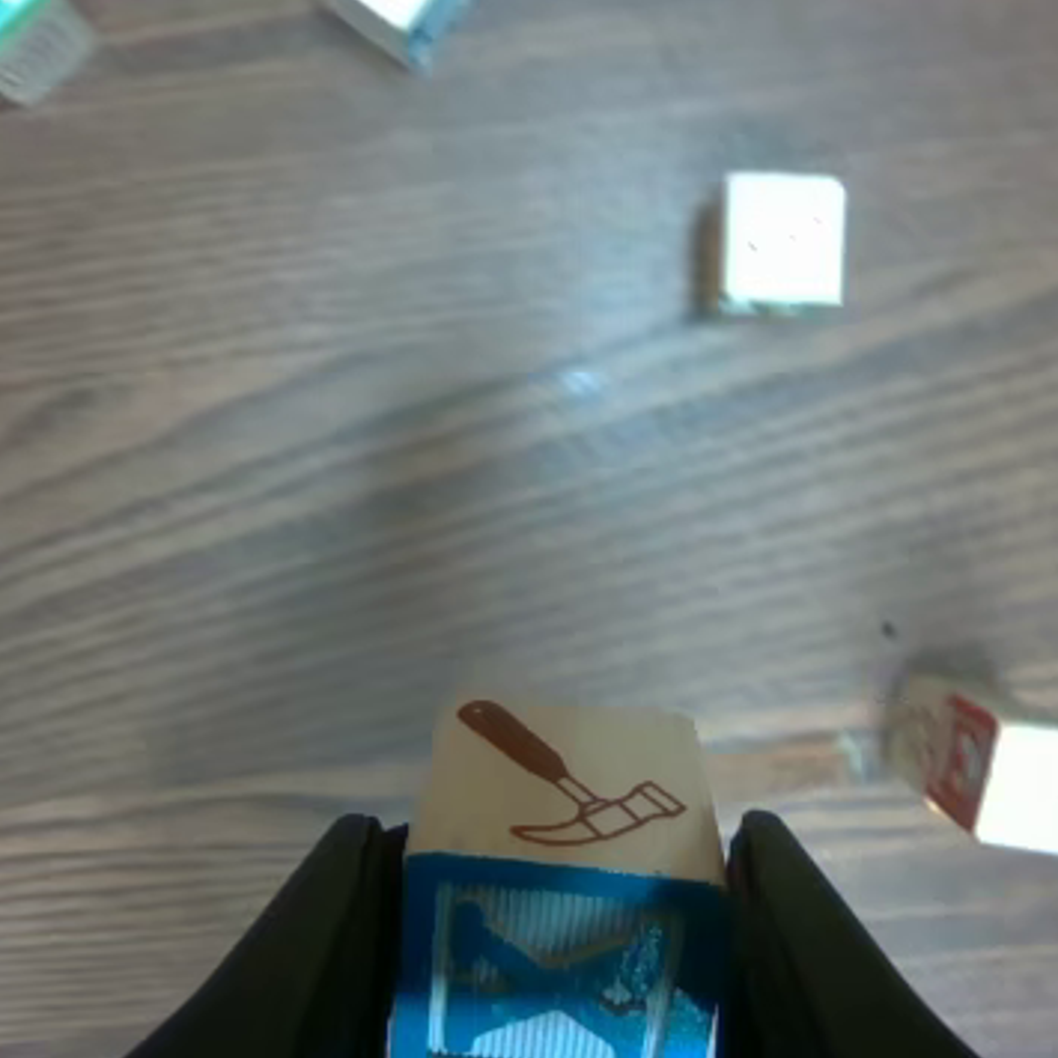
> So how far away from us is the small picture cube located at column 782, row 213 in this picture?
24.3 cm.
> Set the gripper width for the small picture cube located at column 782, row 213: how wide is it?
3.1 cm.
